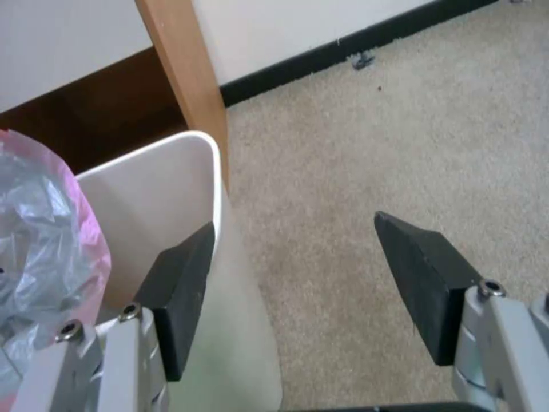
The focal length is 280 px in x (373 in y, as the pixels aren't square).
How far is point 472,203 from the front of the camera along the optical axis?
508 mm

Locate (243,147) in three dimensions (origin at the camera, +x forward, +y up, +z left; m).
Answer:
(0.726, 0.117, 0.082)

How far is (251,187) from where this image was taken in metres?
0.637

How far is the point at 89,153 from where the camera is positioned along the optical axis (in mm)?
743

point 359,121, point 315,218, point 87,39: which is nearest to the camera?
point 87,39

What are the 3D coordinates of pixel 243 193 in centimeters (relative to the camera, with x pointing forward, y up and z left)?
(63.0, 2.2, 7.0)

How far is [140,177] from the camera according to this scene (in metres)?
0.305

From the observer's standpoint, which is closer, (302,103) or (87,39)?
(87,39)

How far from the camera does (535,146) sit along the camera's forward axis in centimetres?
54.3

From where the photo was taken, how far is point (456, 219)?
49.9 centimetres

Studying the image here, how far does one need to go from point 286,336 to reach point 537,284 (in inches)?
15.31

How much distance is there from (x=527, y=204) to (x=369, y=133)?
308 millimetres

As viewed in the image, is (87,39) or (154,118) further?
(154,118)

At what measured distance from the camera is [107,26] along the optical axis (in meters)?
0.398

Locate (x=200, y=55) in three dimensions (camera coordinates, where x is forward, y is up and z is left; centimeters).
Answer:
(66.1, 27.1, 17.8)

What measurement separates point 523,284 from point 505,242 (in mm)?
59

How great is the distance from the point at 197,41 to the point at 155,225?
0.451m

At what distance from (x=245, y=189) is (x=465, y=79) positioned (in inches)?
22.90

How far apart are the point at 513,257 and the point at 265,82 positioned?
0.670 m

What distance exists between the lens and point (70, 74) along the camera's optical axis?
1.395ft

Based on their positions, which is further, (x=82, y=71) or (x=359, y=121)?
(x=359, y=121)

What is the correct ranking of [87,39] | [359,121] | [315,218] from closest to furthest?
[87,39] → [315,218] → [359,121]

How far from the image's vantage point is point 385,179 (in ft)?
1.894
